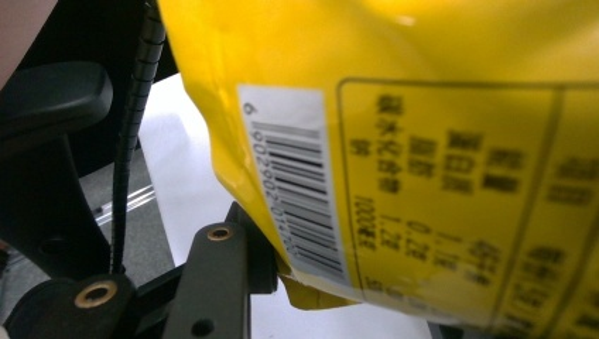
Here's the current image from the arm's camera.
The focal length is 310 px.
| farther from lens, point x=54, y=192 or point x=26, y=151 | point x=54, y=192 |
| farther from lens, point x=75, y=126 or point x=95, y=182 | point x=95, y=182 |
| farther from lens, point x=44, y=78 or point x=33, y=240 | point x=33, y=240 |
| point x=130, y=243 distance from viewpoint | 1060 mm |
